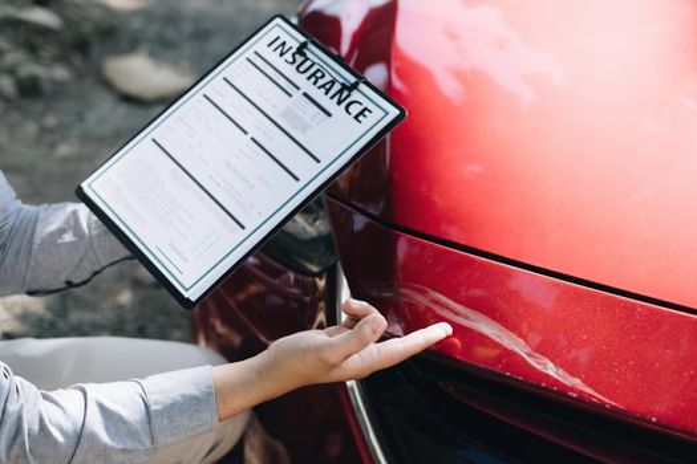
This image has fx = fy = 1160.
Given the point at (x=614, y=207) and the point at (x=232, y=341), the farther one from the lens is the point at (x=232, y=341).
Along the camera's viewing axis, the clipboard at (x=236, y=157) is 122.2 centimetres out.
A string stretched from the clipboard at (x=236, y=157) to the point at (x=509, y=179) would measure 28.5 centimetres.
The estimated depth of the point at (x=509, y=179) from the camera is 117.1 centimetres.
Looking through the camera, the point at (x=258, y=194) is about 118.7 centimetres away.
